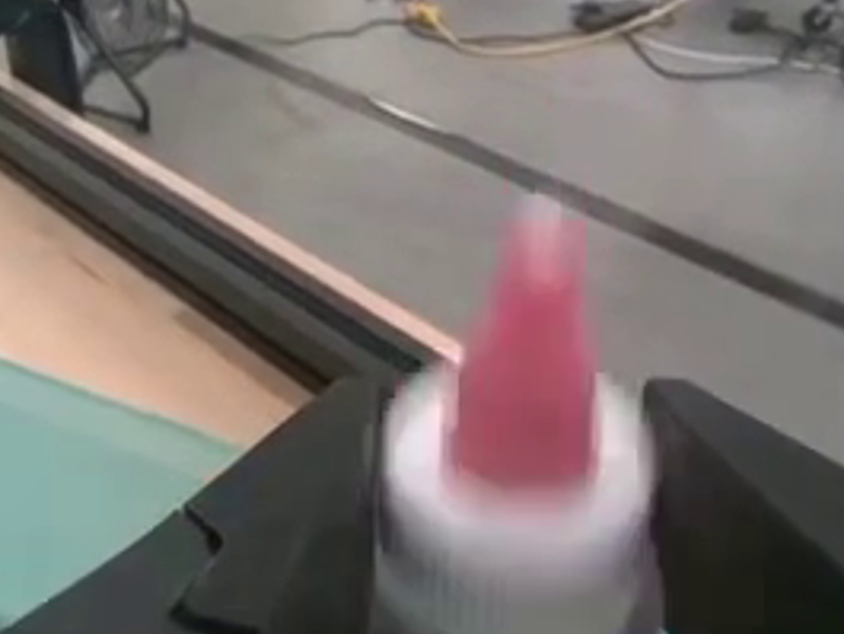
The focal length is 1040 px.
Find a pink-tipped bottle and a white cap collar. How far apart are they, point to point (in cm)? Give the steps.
Pink-tipped bottle: at (511, 453), depth ~ 9.0 cm
White cap collar: at (501, 536), depth ~ 8.7 cm
Gap in the image plane ~ 0.7 cm
Depth gap = 9.0 - 8.7 = 0.3 cm
Total distance = sqrt(gap in the image plane**2 + depth gap**2) = sqrt(0.7**2 + 0.3**2) = 0.8 cm
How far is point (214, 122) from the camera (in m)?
2.328
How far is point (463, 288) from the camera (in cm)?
179.1
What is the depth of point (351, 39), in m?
2.757
